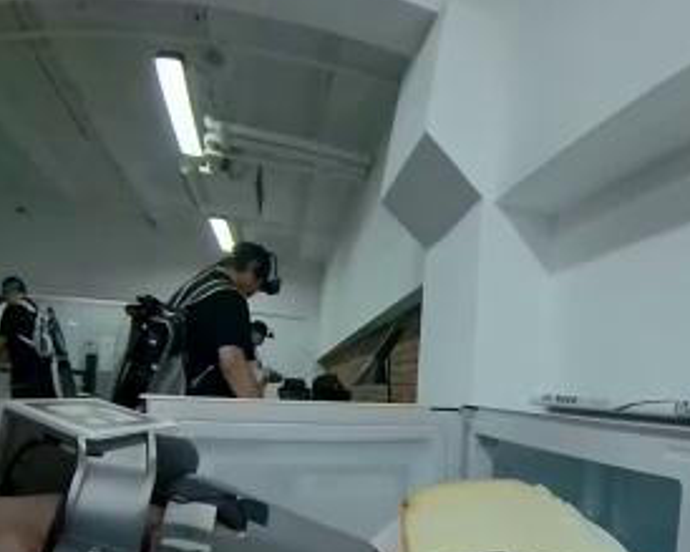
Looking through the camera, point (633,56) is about 0.47 metres away.
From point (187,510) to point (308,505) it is 0.29 metres.
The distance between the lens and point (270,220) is 5.50 metres.
